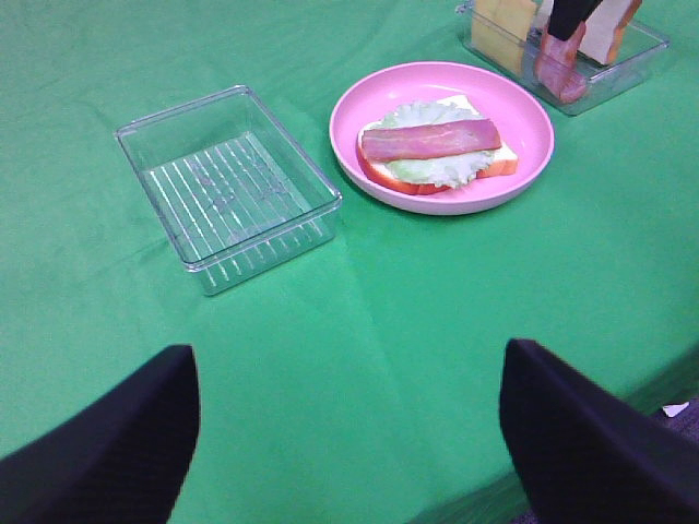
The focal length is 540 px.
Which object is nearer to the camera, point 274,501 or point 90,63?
point 274,501

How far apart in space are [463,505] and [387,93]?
402 millimetres

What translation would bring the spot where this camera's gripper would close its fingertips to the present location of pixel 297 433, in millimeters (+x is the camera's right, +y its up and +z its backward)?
(-33, -98, -239)

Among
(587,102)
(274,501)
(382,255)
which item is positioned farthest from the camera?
(587,102)

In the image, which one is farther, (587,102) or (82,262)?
(587,102)

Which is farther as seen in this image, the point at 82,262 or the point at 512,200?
the point at 512,200

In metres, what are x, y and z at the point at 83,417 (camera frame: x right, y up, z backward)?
(-0.042, -0.028, -0.086)

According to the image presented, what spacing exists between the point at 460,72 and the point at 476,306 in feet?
0.913

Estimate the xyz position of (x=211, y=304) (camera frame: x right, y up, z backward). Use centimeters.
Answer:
(-10.8, -5.2, -42.8)

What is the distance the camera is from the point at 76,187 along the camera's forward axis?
0.517 m

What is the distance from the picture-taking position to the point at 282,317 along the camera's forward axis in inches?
16.48

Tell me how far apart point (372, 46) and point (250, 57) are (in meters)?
0.151

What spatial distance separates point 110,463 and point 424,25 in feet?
2.318

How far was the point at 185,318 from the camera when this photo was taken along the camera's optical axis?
41.9 cm

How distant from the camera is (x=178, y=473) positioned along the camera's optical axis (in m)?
0.108

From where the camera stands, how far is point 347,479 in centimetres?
34.1

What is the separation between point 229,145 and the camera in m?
0.551

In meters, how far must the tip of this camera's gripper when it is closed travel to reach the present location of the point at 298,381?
0.274

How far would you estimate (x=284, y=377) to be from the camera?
38.6cm

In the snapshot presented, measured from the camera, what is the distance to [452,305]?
42.3 centimetres

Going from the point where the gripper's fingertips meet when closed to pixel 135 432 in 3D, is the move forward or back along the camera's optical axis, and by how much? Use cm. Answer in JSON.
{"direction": "back", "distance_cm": 3.3}

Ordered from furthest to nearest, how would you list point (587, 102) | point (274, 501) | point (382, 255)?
point (587, 102) > point (382, 255) > point (274, 501)

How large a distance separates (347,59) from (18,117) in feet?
1.223

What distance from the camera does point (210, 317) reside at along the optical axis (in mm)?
420

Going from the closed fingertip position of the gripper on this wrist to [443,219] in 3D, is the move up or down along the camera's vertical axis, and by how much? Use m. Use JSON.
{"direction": "up", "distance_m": 0.048}

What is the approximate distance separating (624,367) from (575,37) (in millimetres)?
320

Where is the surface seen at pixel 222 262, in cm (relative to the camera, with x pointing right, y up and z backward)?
(-9.8, -1.9, -42.4)
